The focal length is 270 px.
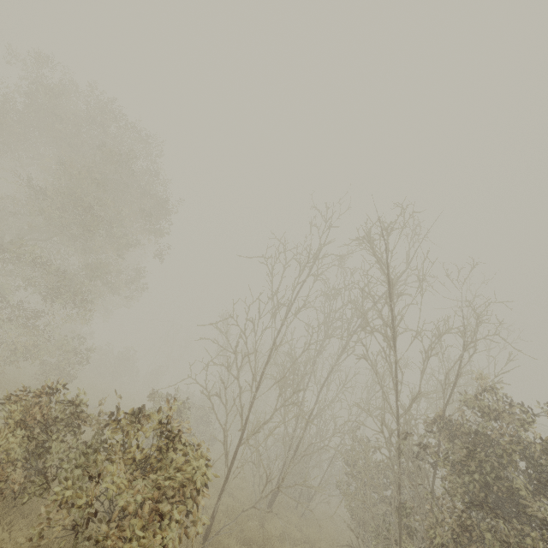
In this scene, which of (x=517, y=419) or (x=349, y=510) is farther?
(x=349, y=510)

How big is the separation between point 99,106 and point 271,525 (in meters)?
20.6

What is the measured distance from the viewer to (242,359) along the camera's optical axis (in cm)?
841

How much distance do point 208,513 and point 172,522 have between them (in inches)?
253

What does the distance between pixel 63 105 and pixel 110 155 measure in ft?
23.5

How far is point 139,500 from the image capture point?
350 centimetres

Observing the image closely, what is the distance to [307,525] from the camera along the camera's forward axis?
11.6 metres

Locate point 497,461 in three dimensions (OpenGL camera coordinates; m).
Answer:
(5.05, -4.22, -6.18)

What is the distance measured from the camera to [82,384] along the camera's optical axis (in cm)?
1994

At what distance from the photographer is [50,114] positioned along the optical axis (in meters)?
14.6

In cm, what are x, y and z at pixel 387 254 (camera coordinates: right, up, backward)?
(285, 48, -688)

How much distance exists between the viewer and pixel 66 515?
3.73 meters

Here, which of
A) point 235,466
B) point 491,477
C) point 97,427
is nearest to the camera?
point 97,427

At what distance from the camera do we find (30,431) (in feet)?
16.1

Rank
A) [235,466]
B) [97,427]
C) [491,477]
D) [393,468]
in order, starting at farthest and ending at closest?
[235,466] → [393,468] → [491,477] → [97,427]

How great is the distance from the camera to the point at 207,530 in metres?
6.71

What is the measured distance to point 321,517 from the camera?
1356cm

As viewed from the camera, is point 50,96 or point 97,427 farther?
point 50,96

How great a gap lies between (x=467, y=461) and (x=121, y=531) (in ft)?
22.3

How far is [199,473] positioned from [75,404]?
2763 millimetres

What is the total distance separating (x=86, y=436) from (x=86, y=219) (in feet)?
28.0

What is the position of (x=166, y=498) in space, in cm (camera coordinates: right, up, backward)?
(-170, -356, -434)

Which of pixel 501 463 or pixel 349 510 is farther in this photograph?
pixel 349 510
